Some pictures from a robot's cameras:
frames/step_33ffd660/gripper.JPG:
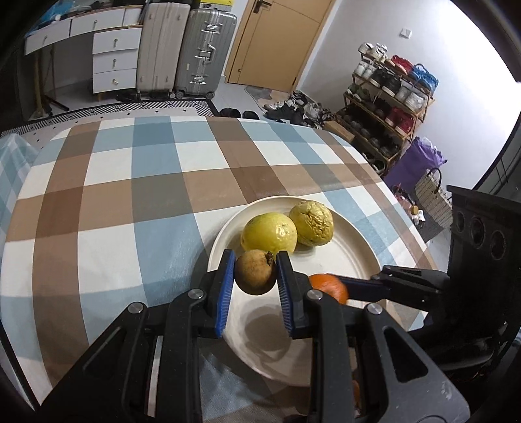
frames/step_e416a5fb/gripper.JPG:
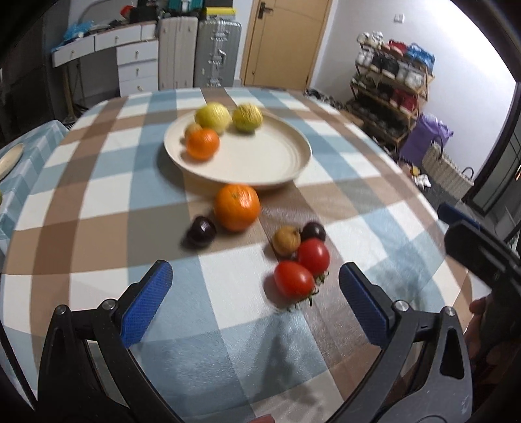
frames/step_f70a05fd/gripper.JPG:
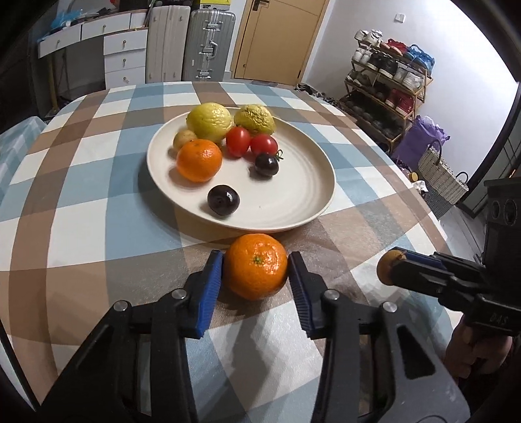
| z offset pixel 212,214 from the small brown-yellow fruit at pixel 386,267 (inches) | 1.9 |
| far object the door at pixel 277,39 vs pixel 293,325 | door at pixel 277,39 |
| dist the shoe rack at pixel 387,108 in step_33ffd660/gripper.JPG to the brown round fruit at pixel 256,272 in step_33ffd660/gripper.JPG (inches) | 67.8 |
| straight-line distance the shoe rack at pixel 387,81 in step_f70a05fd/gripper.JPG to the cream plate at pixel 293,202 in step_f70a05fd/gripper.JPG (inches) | 68.1 |
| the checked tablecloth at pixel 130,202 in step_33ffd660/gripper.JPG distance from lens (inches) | 7.3 |
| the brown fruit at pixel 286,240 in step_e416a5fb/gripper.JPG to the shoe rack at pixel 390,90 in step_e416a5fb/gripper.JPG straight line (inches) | 69.2 |
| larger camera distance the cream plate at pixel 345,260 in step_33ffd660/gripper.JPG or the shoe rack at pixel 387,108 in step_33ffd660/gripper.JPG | shoe rack |
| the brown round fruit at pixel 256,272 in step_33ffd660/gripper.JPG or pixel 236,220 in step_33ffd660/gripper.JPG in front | brown round fruit at pixel 256,272 in step_33ffd660/gripper.JPG |
